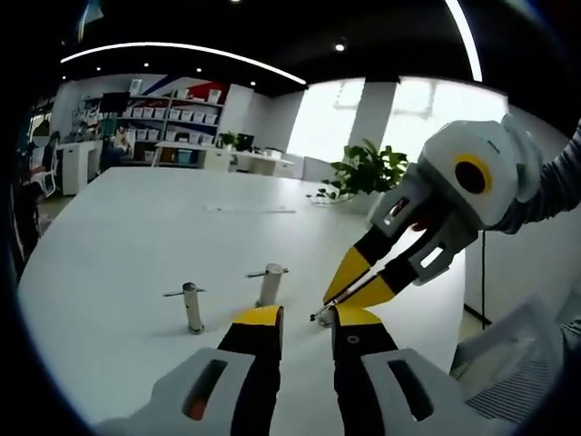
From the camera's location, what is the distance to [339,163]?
0.88 meters

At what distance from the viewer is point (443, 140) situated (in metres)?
0.08

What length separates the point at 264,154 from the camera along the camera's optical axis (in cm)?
371.7

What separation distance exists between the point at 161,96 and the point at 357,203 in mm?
5380

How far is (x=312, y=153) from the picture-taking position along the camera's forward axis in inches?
150.82

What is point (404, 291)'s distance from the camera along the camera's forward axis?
341 millimetres

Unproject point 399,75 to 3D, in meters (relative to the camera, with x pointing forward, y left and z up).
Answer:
(2.131, -1.571, 2.366)

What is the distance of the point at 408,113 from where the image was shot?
220.3cm

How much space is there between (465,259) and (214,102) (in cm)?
564.6

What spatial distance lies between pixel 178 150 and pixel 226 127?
4.989 feet

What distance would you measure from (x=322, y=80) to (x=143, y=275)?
15.704ft

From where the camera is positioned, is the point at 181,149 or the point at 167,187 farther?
the point at 181,149

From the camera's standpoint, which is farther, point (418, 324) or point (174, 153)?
point (174, 153)

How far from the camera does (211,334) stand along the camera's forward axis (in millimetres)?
160

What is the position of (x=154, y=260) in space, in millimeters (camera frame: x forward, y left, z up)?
(224, 224, -57)

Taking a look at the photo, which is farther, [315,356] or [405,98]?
[405,98]

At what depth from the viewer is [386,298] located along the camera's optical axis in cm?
12.0
